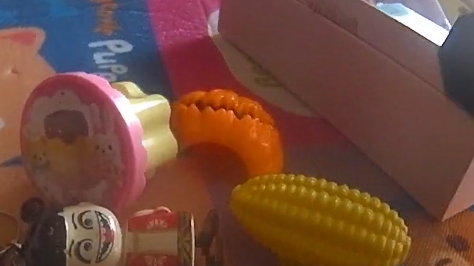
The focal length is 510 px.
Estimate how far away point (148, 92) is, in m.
0.27
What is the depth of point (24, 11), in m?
0.32
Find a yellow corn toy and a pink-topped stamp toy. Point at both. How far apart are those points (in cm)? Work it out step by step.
Yellow corn toy: at (324, 226), depth ≈ 16.2 cm
Pink-topped stamp toy: at (96, 137), depth ≈ 16.9 cm
Gap in the image plane ≈ 8.1 cm
Depth gap = 16.9 − 16.2 = 0.7 cm
Total distance = √(gap in the image plane² + depth gap²) = √(8.1² + 0.7²) = 8.1 cm
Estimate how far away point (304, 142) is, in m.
0.24
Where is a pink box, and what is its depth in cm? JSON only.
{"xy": [365, 66], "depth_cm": 22.5}
